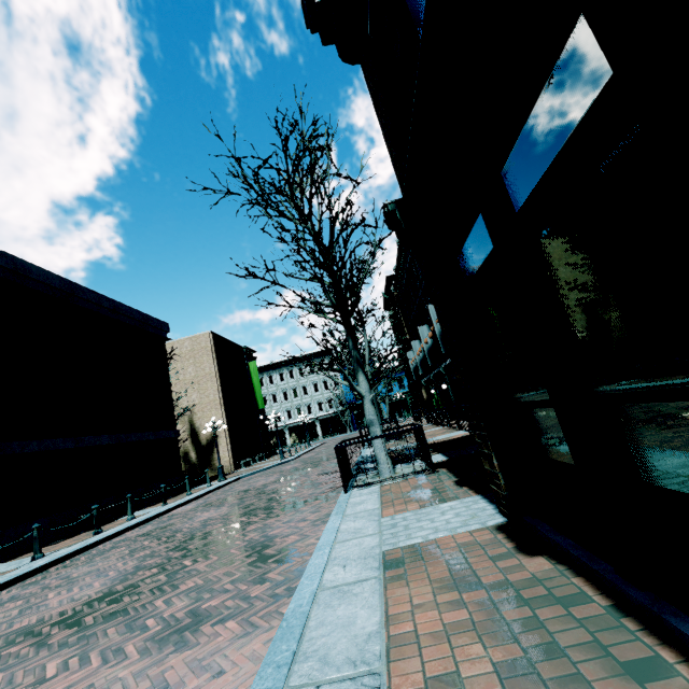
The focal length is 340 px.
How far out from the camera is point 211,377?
28.8 meters

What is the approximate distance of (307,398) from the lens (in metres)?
53.9

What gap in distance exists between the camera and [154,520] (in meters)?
11.9

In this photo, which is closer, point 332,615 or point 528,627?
point 528,627

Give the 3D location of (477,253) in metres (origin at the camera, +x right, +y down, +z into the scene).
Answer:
(1.37, -0.94, 3.54)

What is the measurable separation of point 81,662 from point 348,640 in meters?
2.97

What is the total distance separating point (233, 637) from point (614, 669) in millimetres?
2955

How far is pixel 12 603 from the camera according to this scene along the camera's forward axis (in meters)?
6.07

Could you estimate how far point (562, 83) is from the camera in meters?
1.86

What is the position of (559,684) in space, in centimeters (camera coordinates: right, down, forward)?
(108, 171, 174)

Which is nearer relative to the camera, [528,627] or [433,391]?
[528,627]

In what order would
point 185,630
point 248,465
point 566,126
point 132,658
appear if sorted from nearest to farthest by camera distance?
point 566,126 < point 132,658 < point 185,630 < point 248,465

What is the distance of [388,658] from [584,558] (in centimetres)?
164

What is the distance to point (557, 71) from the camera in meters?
1.87

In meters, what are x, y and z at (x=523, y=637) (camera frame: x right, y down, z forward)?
(1.09, 1.79, 2.10)

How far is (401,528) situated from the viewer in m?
4.50

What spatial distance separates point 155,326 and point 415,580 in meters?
22.0

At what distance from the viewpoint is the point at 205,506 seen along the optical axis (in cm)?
1221

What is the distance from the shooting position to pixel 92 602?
508cm

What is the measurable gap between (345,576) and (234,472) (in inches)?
969

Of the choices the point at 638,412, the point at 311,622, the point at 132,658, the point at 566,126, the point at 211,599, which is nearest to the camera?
the point at 566,126

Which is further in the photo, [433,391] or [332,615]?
[433,391]

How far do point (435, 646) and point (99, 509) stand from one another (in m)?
15.9
